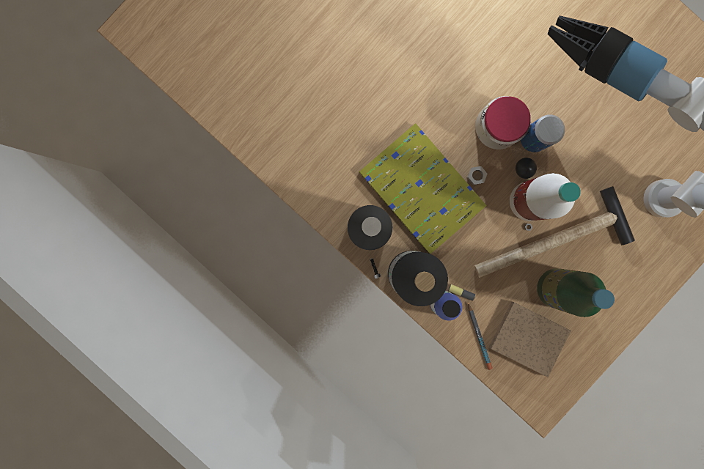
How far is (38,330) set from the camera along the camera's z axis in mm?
1035

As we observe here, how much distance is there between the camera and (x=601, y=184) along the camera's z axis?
1594mm

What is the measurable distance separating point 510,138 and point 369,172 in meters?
0.268

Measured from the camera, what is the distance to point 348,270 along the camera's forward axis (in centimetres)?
230.9

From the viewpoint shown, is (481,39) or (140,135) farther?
(140,135)

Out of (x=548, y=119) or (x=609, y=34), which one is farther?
(x=548, y=119)

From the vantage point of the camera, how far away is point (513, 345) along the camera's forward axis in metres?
1.567

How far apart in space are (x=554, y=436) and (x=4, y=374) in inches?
60.08

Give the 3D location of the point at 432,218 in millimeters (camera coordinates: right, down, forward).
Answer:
(151, -31, 1576)

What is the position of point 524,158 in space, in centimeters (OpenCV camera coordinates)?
(32.3, -14.2, 156.5)

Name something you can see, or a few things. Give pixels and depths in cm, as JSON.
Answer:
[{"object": "can", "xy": [543, 133], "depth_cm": 146.0}, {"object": "jar", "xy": [503, 122], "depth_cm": 149.0}]

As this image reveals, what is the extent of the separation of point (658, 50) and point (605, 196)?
30.0 cm

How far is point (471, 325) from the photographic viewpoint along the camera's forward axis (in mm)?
1592

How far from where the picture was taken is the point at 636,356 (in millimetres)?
2307

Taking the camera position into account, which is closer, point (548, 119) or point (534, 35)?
point (548, 119)

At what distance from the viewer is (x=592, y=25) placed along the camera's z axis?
1277 millimetres

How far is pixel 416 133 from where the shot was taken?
1577mm

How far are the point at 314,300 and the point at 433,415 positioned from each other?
453 mm
